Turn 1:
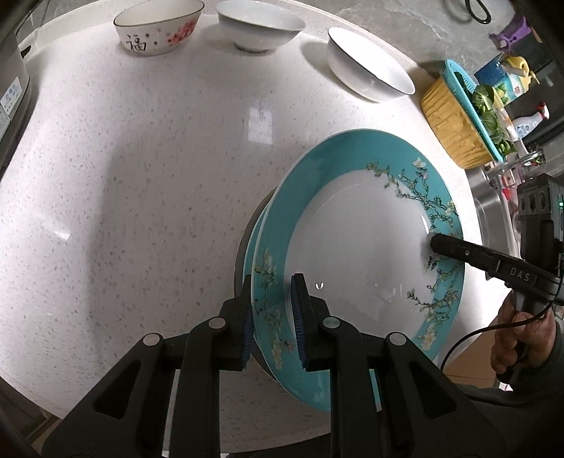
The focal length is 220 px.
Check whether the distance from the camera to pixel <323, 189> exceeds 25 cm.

nope

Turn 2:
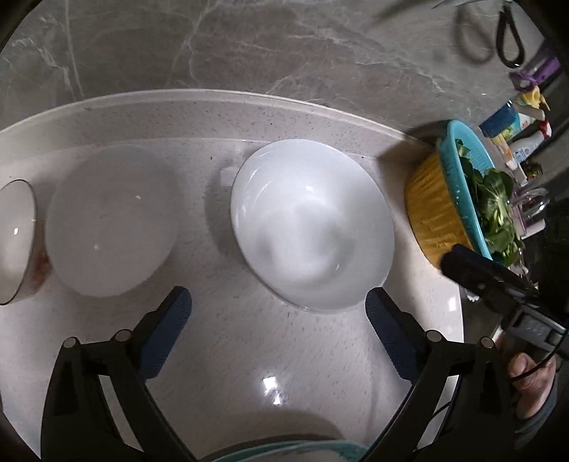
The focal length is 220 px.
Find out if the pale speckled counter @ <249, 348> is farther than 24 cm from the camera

nope

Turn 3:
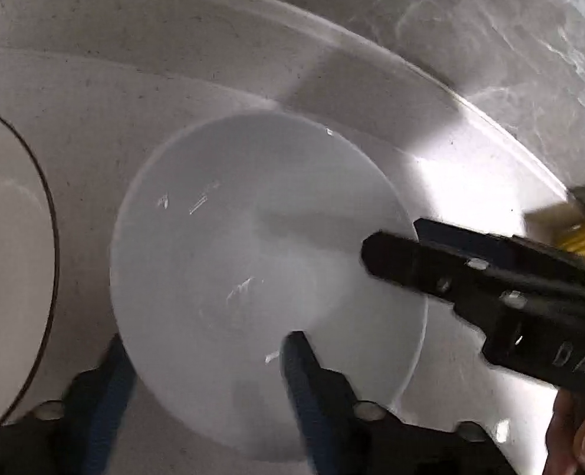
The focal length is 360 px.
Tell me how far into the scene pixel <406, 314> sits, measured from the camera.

16.0 cm

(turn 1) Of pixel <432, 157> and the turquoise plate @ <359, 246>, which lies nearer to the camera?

the turquoise plate @ <359, 246>

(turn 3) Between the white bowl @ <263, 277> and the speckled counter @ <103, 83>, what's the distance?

12.0 cm

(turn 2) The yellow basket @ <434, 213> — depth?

25.5 cm

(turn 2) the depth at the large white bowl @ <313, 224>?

21.9 cm

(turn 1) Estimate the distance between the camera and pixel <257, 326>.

9.2 cm

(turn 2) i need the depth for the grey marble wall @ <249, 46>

13.6 cm

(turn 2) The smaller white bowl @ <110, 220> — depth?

15.1 cm

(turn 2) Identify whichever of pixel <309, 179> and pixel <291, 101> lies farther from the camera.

pixel <309, 179>

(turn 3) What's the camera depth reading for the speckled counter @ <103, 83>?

14.7 cm

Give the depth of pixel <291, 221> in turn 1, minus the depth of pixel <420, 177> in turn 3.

-11.6 cm

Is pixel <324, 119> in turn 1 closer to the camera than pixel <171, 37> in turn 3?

nope

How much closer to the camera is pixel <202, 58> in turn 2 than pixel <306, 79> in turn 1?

6.6 cm

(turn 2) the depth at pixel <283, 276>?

18.9 cm

